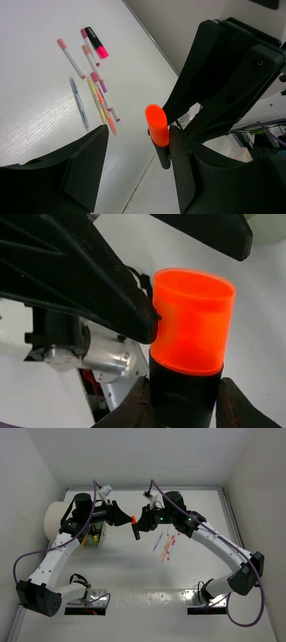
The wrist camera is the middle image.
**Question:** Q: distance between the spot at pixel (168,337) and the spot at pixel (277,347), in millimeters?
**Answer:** Approx. 347mm

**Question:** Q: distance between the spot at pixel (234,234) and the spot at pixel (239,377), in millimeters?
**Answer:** Approx. 337mm

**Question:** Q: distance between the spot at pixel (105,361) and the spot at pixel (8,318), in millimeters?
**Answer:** Approx. 154mm

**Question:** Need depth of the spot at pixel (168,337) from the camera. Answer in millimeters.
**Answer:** Approx. 121mm

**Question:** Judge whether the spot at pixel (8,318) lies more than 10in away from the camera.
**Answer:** Yes

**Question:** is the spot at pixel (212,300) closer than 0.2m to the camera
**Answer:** Yes

